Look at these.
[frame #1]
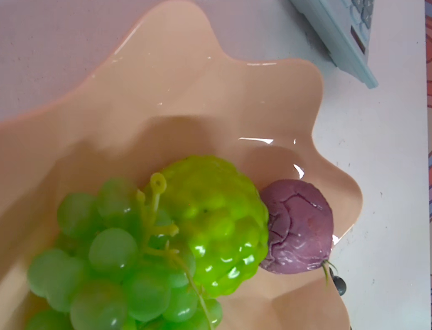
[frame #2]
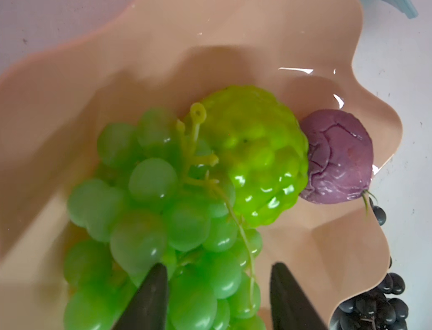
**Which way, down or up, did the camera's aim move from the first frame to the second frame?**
down

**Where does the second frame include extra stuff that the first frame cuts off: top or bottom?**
bottom

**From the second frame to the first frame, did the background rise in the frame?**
no

